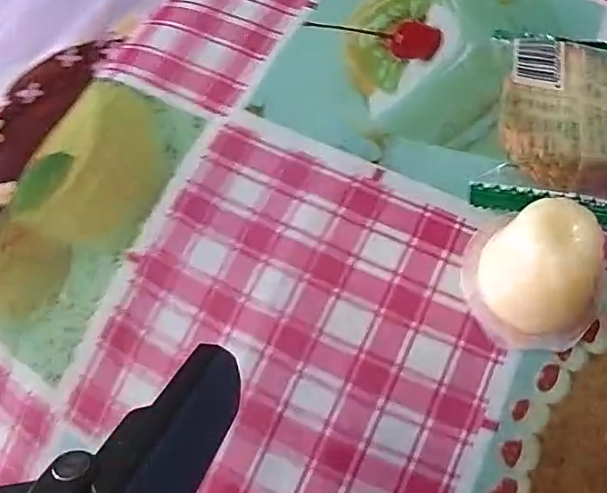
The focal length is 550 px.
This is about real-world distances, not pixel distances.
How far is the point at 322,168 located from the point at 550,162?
0.079 metres

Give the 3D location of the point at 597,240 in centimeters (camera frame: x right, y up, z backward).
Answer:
(7.9, 0.1, -13.3)

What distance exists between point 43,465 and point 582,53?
0.244m

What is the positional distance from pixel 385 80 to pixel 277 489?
150 mm

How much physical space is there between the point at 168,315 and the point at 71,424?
2.11 inches

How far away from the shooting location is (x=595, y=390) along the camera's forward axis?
0.493 ft

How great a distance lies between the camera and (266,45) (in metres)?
0.214

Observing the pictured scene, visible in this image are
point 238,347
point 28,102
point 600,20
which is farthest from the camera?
point 28,102

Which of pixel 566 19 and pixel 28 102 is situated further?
pixel 28 102

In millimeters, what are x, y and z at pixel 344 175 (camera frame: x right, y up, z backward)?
(14, 25, -190)

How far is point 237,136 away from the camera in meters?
0.202

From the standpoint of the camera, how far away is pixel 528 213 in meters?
0.140

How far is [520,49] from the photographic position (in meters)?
0.176

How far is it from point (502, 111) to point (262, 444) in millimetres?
132

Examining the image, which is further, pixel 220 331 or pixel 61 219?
pixel 61 219

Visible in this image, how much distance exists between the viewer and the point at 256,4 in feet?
0.729

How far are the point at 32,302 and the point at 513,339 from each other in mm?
172

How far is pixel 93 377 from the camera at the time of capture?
177 millimetres

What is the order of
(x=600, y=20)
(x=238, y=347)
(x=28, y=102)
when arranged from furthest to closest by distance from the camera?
1. (x=28, y=102)
2. (x=600, y=20)
3. (x=238, y=347)

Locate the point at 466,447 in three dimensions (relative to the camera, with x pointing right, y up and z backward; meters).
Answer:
(0.045, -0.061, -0.151)

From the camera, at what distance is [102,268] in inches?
7.51

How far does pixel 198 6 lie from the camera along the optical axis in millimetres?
227

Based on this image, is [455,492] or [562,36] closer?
[455,492]
